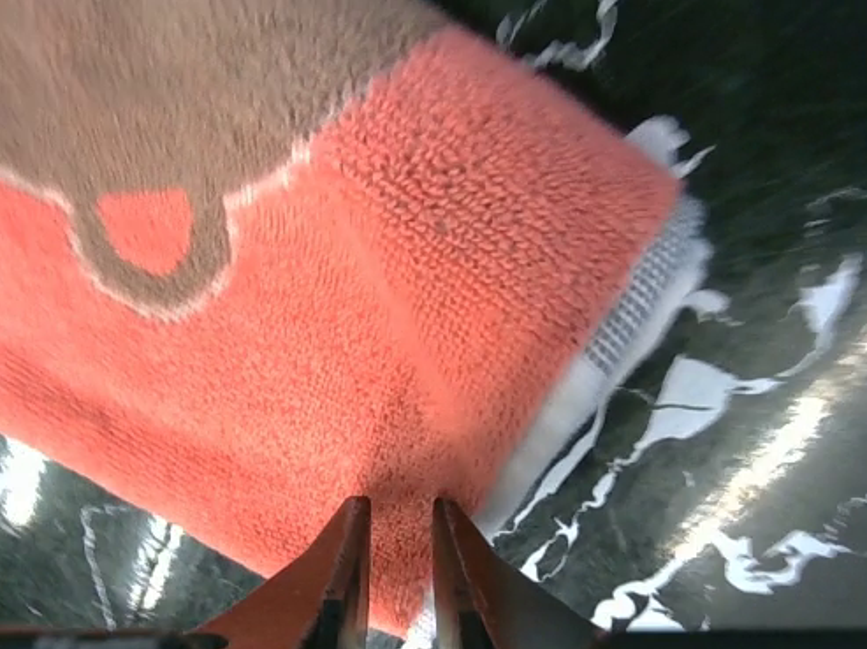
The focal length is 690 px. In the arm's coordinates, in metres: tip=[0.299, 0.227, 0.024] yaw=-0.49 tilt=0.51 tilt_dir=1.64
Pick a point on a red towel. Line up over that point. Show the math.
Red towel: at (269, 257)
Spot straight below the gripper: (401, 510)
Error right in the image ≈ -0.026 m
Error up in the image ≈ 0.053 m
Image right, in the arm's axes = (cos(yaw), sin(yaw)) = (cos(-0.49), sin(-0.49)) = (0.882, -0.471)
Image up, in the arm's axes = (-sin(yaw), cos(yaw)) = (0.471, 0.882)
Move = error right × image right + error up × image up = -0.026 × (0.882, -0.471) + 0.053 × (0.471, 0.882) = (0.002, 0.059) m
Target = tip + move = (0.299, 0.227) + (0.002, 0.059) = (0.301, 0.286) m
Length of the move = √(0.002² + 0.059²) = 0.059 m
Lined up before moving (within 0.02 m)? 0.059 ≥ 0.02, so no
